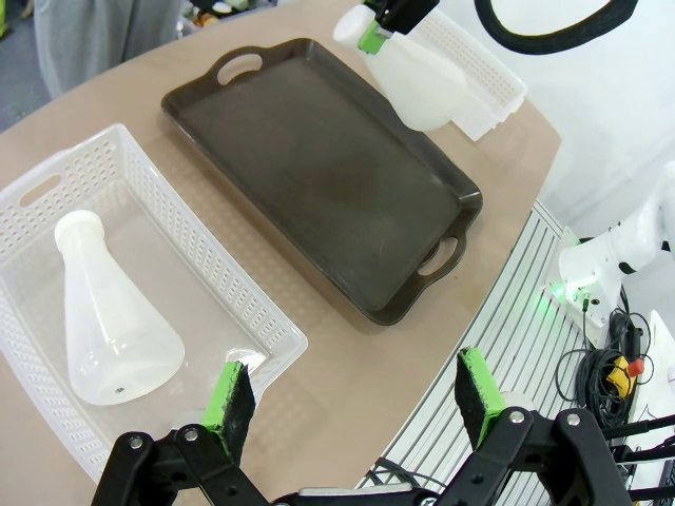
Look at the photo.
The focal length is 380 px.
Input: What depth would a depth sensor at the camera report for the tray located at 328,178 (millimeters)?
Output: Approximately 472 millimetres.
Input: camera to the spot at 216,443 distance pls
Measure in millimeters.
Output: It's 90 millimetres away.
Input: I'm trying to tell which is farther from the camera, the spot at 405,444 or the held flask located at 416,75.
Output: The spot at 405,444 is farther.
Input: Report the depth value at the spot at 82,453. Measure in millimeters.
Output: Maybe 213 millimetres.
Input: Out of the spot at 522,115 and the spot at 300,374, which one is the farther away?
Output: The spot at 522,115 is further away.
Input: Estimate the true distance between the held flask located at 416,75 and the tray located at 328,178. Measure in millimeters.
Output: Best guess: 167 millimetres.
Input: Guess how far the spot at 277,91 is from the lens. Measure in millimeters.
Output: Somewhere near 502 millimetres.
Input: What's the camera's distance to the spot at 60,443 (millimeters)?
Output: 260 millimetres, roughly.
